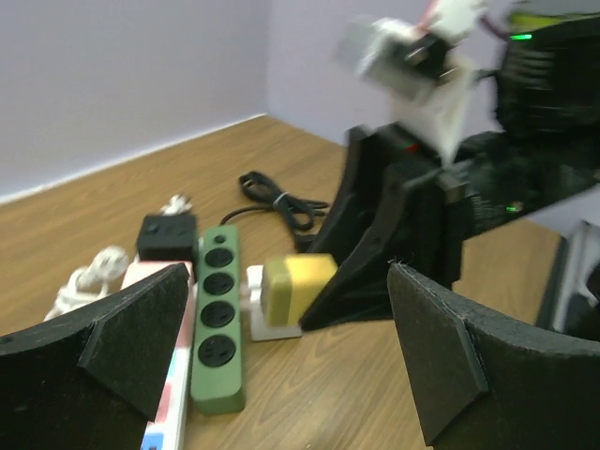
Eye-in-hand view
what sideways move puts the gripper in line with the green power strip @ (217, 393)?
2.7in to the left
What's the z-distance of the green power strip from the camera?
12.6in
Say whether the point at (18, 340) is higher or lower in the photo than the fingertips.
lower
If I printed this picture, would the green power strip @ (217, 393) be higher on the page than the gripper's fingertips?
no
